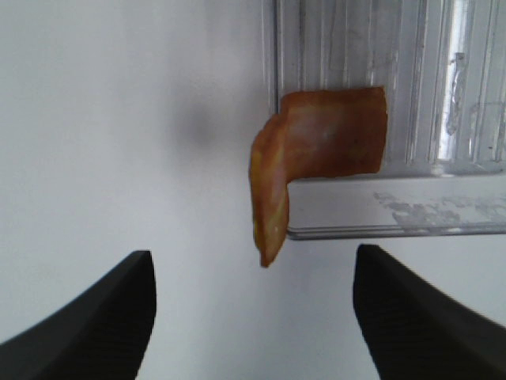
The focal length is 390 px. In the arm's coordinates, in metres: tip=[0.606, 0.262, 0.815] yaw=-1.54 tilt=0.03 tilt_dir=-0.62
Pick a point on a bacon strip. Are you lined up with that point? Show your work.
Bacon strip: at (317, 146)
Going straight down, the gripper lands at: (245, 179)
Error right in the image ≈ 0.035 m
Error up in the image ≈ 0.019 m
Image right, in the arm's axes = (cos(yaw), sin(yaw)) = (cos(-1.54), sin(-1.54)) = (0.031, -1.000)
Image up, in the arm's axes = (-sin(yaw), cos(yaw)) = (1.000, 0.031)
Move = error right × image right + error up × image up = 0.035 × (0.031, -1.000) + 0.019 × (1.000, 0.031) = (0.020, -0.034) m
Target = tip + move = (0.606, 0.262) + (0.020, -0.034) = (0.626, 0.228) m
Length of the move = √(0.020² + (-0.034)²) = 0.039 m
Lined up (within 0.02 m)? 0.039 ≥ 0.02, so no
